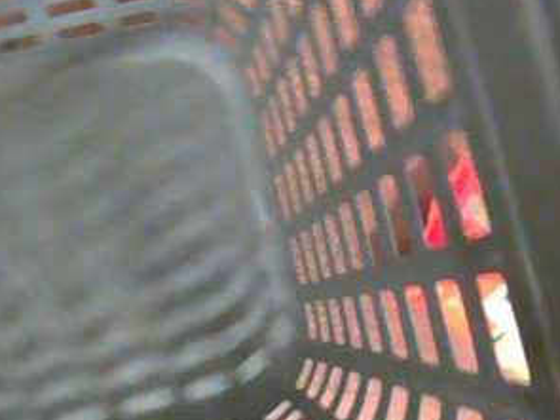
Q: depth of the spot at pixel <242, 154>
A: 362 mm
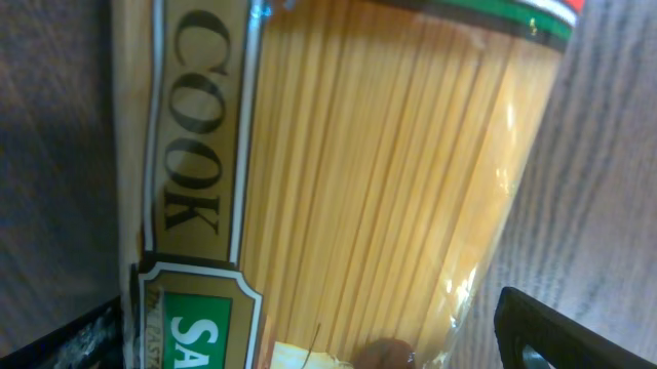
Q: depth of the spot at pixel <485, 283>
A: 105 mm
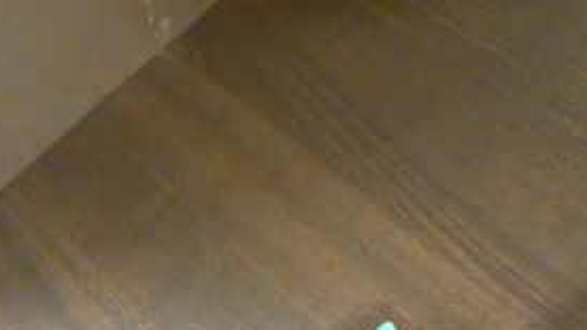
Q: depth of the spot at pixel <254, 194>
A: 587 mm
